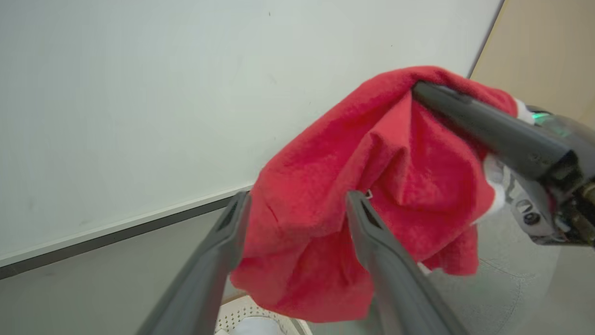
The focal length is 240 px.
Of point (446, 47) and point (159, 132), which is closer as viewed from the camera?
point (159, 132)

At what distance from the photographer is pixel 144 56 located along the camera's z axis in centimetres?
51.9

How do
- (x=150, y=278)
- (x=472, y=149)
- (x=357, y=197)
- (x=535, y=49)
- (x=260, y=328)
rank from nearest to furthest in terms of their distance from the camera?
(x=357, y=197) < (x=472, y=149) < (x=260, y=328) < (x=150, y=278) < (x=535, y=49)

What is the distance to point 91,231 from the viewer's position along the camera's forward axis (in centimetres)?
61.0

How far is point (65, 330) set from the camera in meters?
0.469

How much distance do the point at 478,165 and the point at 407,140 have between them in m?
0.044

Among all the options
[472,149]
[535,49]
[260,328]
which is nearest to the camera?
[472,149]

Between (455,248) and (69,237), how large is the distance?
2.746 ft

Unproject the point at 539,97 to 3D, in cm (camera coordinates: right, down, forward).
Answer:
(122.4, -35.8, 117.5)

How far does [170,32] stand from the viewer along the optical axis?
528 mm

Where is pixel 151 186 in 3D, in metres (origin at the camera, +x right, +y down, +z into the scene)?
(-0.417, 0.055, 0.660)

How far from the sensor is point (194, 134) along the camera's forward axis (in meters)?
0.666

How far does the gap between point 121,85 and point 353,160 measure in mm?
605

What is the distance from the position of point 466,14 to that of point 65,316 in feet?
6.264

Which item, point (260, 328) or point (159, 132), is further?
point (159, 132)

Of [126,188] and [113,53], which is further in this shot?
[126,188]

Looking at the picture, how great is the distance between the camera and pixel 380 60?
97.8 cm

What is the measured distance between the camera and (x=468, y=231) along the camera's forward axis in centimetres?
13.3

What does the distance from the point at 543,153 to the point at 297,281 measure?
0.152 meters

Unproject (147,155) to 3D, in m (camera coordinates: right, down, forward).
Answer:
(-0.398, -0.031, 0.617)

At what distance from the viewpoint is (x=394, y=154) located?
119mm

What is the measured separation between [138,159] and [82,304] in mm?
377

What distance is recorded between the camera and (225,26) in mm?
590
